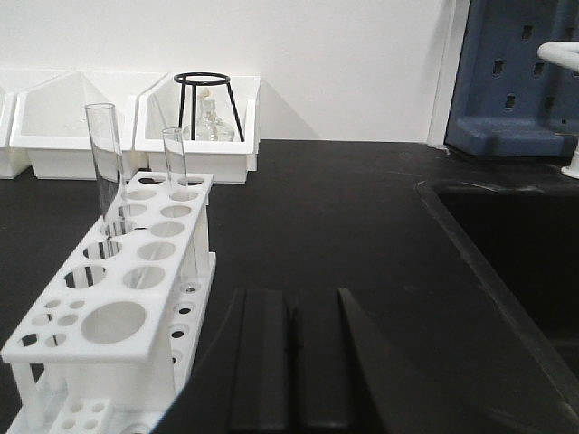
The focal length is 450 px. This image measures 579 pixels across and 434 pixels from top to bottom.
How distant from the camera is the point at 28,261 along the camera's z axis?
0.445 metres

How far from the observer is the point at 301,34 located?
75.4 centimetres

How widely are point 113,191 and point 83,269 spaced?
2.18 inches

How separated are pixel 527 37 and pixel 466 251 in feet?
1.492

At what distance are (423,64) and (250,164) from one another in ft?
1.193

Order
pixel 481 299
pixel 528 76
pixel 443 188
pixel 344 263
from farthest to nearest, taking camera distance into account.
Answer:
pixel 528 76, pixel 443 188, pixel 344 263, pixel 481 299

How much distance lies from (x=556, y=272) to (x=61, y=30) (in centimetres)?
88.3

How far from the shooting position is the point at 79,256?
0.282 m

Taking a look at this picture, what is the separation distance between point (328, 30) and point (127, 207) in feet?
1.827

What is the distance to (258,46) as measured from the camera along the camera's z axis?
29.93 inches

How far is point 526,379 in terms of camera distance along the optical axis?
0.331 metres

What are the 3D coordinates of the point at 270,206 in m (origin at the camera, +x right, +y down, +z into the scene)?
(-0.024, 0.006, 0.576)

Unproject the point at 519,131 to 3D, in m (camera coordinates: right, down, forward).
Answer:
(0.381, -0.117, 0.748)

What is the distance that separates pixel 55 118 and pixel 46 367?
0.491 meters

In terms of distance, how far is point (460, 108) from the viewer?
2.576 feet

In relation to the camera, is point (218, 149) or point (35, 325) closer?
point (35, 325)

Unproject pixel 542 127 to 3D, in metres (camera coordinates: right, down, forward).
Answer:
(0.432, -0.129, 0.773)

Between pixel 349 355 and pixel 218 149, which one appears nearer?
pixel 349 355

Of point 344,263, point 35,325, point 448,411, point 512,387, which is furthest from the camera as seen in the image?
point 344,263

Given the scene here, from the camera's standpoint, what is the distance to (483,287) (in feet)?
1.418

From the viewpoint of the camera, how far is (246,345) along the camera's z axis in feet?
0.287

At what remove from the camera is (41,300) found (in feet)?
0.802

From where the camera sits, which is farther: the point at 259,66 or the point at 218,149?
the point at 259,66
